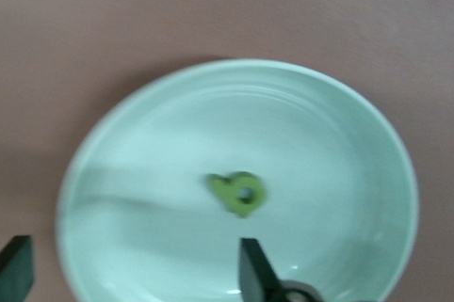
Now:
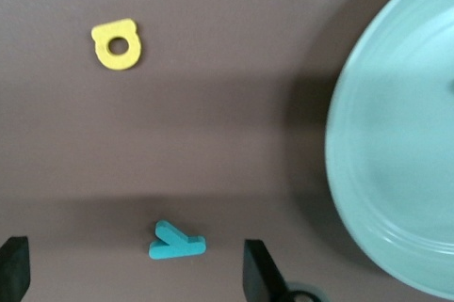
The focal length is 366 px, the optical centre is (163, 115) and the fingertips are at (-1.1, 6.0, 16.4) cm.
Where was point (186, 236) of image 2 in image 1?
out of view
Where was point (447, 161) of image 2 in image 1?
[191, 244]
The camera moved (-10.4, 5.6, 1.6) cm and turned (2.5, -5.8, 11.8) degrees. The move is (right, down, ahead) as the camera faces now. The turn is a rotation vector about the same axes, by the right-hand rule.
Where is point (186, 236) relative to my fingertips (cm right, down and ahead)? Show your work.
Same point in image 1: out of view, so can't triangulate
Depth by eye ≈ 22.6 cm
Right of the camera = (x - centre x) × depth / focal length = (186 - 163) × 22.6 / 366 = 1.4 cm
Down from the camera = (y - centre y) × depth / focal length = (236 - 115) × 22.6 / 366 = 7.5 cm
Offset = (right, down, depth) - fingertips = (1.4, 7.5, 22.6) - (-1.1, 6.0, 16.4) = (2.5, 1.5, 6.2) cm
Would closing now pinch that exact spot? no
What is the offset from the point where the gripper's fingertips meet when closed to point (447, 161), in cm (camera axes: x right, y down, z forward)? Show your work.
Same point in image 1: (191, 244)
Lens distortion: small
With the camera's turn undone = (191, 244) rotated by (-2.5, 5.8, -11.8) degrees = (258, 252)
Shift in x = 258 - 447 = -189 px
Pixels from centre = 258 - 163 = 95 px
Depth = (focal length × move right - pixels from centre × move ahead) / shift = (366 × (-10.4) - 95 × 1.6) / (-189) = (-3806.4 - 152) / (-189) = -3958.4 / (-189) = 20.9 cm
Right of the camera ≈ 16.4 cm
Down from the camera ≈ 2.7 cm
Offset = (right, down, depth) - fingertips = (16.4, 2.7, 20.9) - (-1.1, 6.0, 16.4) = (17.5, -3.3, 4.5) cm
Would closing now pinch that exact spot? no
